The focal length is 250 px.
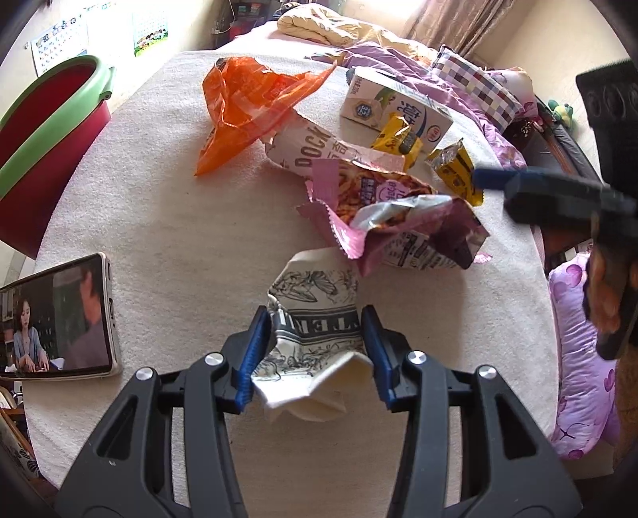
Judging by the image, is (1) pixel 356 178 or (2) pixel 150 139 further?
(2) pixel 150 139

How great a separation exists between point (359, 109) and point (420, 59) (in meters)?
1.760

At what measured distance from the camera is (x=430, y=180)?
22.1 centimetres

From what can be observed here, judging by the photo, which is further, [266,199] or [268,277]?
[266,199]

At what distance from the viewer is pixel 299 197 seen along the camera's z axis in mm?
170

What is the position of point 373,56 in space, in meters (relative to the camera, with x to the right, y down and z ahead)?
(0.274, -0.949, 0.900)

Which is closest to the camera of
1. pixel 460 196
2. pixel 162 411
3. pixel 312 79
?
pixel 162 411

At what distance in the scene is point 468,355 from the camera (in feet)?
0.488

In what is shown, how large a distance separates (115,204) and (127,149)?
0.060 meters

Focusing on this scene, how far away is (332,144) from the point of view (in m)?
0.151

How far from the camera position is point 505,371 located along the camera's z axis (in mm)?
149

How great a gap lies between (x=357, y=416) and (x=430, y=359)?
2.88 inches

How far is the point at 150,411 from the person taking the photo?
4.7 cm

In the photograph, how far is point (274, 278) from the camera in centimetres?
14.1

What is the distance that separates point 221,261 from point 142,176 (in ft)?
0.323

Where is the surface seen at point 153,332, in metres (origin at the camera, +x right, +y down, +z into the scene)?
(-0.091, 0.046, 0.109)

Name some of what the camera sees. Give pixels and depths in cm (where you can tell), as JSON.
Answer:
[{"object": "milk carton", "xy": [395, 107], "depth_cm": 20.6}, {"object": "orange plastic bag", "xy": [251, 107], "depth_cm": 14.4}, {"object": "beige round table", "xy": [179, 223], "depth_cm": 13.9}, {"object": "phone", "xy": [60, 318]}, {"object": "crumpled black-and-white printed paper", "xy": [315, 318], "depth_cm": 10.5}]

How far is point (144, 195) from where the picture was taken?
140 mm
